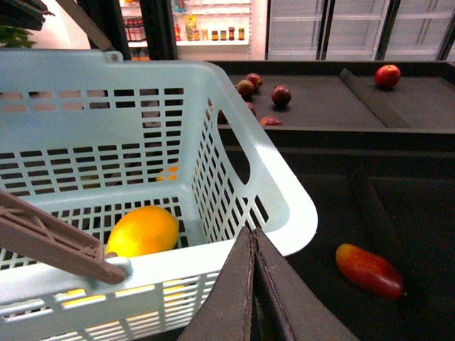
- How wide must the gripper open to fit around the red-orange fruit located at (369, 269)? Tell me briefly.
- I'd estimate 2.5 inches.
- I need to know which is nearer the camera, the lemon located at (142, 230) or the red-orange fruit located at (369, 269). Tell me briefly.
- The lemon is closer.
